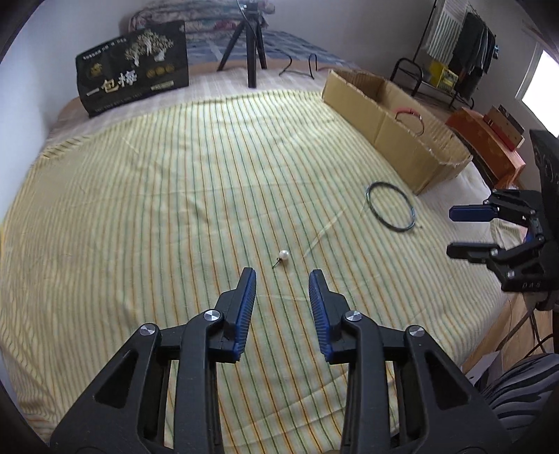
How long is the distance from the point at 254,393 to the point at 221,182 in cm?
19.2

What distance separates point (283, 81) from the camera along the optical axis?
39.2cm

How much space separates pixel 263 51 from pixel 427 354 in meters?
0.560

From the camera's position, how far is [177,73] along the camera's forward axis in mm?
314

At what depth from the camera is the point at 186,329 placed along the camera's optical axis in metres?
0.063

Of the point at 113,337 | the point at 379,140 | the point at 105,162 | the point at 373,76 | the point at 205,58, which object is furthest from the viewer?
the point at 205,58

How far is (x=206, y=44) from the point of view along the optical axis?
2.196 ft

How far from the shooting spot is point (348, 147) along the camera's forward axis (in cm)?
27.4

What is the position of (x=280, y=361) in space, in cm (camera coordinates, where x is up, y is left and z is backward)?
(-10.2, 0.0, -13.2)

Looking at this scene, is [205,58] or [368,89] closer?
[368,89]

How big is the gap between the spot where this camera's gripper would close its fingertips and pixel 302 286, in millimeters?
45

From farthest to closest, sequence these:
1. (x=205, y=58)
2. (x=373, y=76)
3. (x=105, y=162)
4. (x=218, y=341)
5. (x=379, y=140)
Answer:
(x=205, y=58) → (x=373, y=76) → (x=379, y=140) → (x=105, y=162) → (x=218, y=341)

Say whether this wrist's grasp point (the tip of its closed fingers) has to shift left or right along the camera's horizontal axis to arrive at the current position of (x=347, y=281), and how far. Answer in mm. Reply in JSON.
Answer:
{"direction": "right", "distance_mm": 58}

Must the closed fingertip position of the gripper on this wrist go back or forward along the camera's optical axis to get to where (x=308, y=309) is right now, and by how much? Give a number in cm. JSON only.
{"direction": "forward", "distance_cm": 2.7}

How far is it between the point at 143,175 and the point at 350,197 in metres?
0.231

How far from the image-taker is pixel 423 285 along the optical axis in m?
0.178

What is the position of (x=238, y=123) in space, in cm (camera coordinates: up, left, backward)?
(13.5, 5.7, -27.4)

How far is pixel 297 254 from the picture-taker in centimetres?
18.2

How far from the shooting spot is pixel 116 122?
25.8 cm

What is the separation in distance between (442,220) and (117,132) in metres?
0.485

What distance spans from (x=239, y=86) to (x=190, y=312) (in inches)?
15.52

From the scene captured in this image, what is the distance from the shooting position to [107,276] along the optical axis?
0.139m

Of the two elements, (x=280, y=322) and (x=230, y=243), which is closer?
(x=280, y=322)

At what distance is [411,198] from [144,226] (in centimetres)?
30.7

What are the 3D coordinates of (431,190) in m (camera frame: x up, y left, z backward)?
(0.046, -0.226, -0.261)

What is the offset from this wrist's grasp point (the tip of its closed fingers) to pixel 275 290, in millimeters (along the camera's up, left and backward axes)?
(-19, 3, -32)
